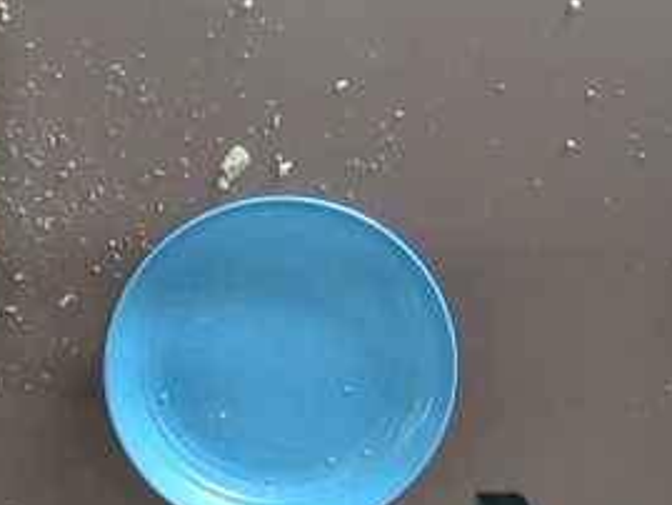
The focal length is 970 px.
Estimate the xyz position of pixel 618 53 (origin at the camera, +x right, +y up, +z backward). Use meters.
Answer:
(0.161, 0.114, -0.558)

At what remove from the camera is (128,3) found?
0.52m

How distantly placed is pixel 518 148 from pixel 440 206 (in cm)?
5.5

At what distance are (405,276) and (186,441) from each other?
6.30 inches

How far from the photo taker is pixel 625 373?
0.60m

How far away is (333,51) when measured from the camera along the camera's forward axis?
1.777 ft

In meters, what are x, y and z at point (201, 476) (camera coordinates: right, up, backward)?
(-0.079, -0.128, -0.571)

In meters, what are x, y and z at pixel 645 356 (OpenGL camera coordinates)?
(0.181, -0.059, -0.595)

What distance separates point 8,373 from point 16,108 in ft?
0.51

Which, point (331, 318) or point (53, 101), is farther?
point (331, 318)

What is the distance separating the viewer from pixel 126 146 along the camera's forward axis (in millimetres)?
540

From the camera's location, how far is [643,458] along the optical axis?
60.8cm

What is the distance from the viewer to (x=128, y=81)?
0.53m

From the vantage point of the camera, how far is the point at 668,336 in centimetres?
59.4

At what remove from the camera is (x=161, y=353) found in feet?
1.84

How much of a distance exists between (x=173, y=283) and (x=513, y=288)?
197 millimetres

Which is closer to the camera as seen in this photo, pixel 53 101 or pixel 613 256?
pixel 53 101

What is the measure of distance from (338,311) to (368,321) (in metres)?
0.02

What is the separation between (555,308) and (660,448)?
10.8 cm

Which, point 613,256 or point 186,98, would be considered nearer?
point 186,98

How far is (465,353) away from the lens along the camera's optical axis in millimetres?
585
